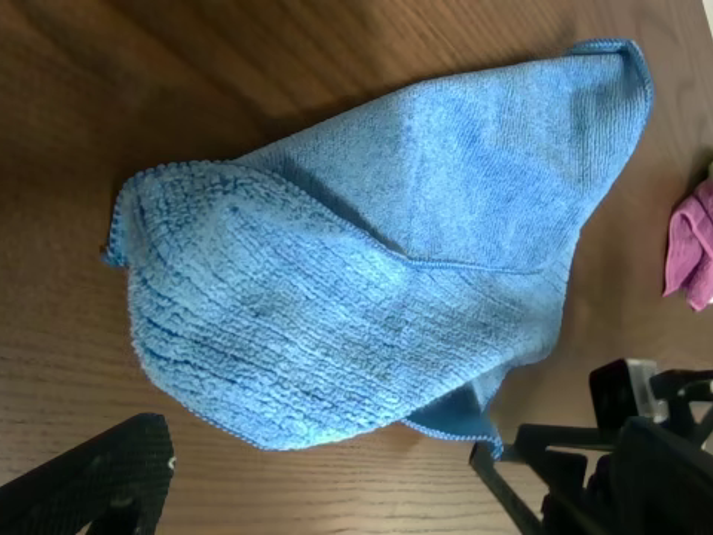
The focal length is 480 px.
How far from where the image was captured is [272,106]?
0.181 m

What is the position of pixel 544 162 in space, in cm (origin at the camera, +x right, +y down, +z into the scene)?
(10.3, -5.7, 25.8)

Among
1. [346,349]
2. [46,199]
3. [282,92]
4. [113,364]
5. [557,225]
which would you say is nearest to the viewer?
[46,199]

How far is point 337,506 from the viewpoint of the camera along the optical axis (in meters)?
0.246

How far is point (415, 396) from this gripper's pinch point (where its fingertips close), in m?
0.132

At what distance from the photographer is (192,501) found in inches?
7.53

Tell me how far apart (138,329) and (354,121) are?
0.370 feet

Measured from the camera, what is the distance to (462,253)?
25.2cm

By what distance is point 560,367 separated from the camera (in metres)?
0.391

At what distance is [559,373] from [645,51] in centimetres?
27.9

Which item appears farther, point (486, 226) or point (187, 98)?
point (486, 226)

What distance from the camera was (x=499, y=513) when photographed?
367mm

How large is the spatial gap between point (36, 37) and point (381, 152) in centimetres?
12.0

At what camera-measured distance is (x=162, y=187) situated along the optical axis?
14.6 cm

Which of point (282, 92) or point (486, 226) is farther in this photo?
point (486, 226)

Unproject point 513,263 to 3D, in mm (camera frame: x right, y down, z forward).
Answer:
(91, -2, 276)

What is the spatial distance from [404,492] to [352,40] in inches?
9.53

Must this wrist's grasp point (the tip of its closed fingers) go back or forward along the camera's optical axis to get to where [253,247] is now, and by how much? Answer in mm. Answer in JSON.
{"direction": "forward", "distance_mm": 71}

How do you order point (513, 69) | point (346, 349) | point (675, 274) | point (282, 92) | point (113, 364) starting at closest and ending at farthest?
point (113, 364)
point (282, 92)
point (346, 349)
point (513, 69)
point (675, 274)

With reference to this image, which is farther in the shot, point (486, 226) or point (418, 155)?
point (486, 226)

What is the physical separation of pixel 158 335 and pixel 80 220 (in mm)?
41

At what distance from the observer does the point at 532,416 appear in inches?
14.68

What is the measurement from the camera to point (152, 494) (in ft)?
0.302

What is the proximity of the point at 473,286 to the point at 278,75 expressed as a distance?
146 mm

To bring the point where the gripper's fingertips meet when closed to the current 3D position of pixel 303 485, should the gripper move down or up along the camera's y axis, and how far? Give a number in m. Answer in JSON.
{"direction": "down", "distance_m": 0.068}

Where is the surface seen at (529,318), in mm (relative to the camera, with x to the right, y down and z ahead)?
(107, 32, 290)

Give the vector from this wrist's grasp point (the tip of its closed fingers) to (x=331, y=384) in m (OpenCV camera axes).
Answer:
(-0.015, 0.013, 0.101)
